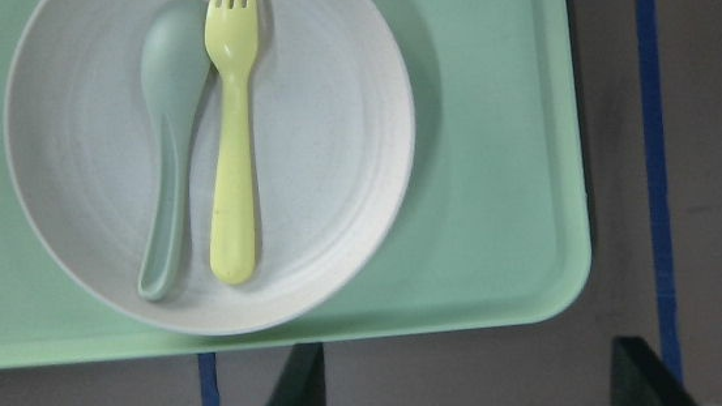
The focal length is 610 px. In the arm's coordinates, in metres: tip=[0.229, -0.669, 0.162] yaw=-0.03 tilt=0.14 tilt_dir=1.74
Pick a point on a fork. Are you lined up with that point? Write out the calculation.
Fork: at (236, 170)
Spot straight below the gripper: (455, 268)
Gap right in the picture ≈ -0.110 m
Gap up in the picture ≈ 0.053 m
Picture right, in the arm's axes = (cos(yaw), sin(yaw)) = (cos(-0.03), sin(-0.03)) = (1.000, -0.030)
Picture up, in the arm's axes = (-sin(yaw), cos(yaw)) = (0.030, 1.000)
Move = gap right × picture right + gap up × picture up = -0.110 × (1.000, -0.030) + 0.053 × (0.030, 1.000) = (-0.108, 0.056) m
Target = tip + move = (0.229, -0.669) + (-0.108, 0.056) = (0.121, -0.613) m
Distance to move = √((-0.108)² + 0.056²) = 0.122 m
Lined up (within 0.02 m)? 0.122 ≥ 0.02, so no
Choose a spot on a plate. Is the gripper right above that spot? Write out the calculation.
Plate: at (325, 119)
Spot straight below the gripper: (455, 268)
Gap right in the picture ≈ -0.064 m
Gap up in the picture ≈ 0.077 m
Picture right, in the arm's axes = (cos(yaw), sin(yaw)) = (cos(-0.03), sin(-0.03)) = (1.000, -0.030)
Picture up, in the arm's axes = (-sin(yaw), cos(yaw)) = (0.030, 1.000)
Move = gap right × picture right + gap up × picture up = -0.064 × (1.000, -0.030) + 0.077 × (0.030, 1.000) = (-0.062, 0.079) m
Target = tip + move = (0.229, -0.669) + (-0.062, 0.079) = (0.167, -0.590) m
Distance to move = √((-0.062)² + 0.079²) = 0.100 m
Lined up (within 0.02 m)? 0.100 ≥ 0.02, so no
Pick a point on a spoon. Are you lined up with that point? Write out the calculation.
Spoon: at (169, 159)
Spot straight below the gripper: (455, 268)
Gap right in the picture ≈ -0.143 m
Gap up in the picture ≈ 0.059 m
Picture right, in the arm's axes = (cos(yaw), sin(yaw)) = (cos(-0.03), sin(-0.03)) = (1.000, -0.030)
Picture up, in the arm's axes = (-sin(yaw), cos(yaw)) = (0.030, 1.000)
Move = gap right × picture right + gap up × picture up = -0.143 × (1.000, -0.030) + 0.059 × (0.030, 1.000) = (-0.141, 0.063) m
Target = tip + move = (0.229, -0.669) + (-0.141, 0.063) = (0.088, -0.606) m
Distance to move = √((-0.141)² + 0.063²) = 0.154 m
Lined up (within 0.02 m)? 0.154 ≥ 0.02, so no
